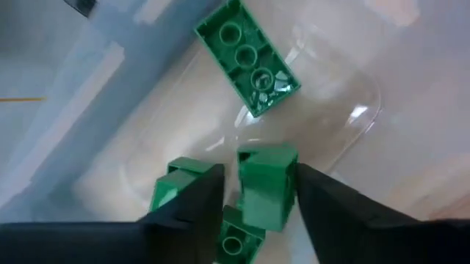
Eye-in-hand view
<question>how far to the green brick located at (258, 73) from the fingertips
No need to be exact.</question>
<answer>6 centimeters.</answer>
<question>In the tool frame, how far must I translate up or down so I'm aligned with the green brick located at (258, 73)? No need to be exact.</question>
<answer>4 centimeters up.</answer>
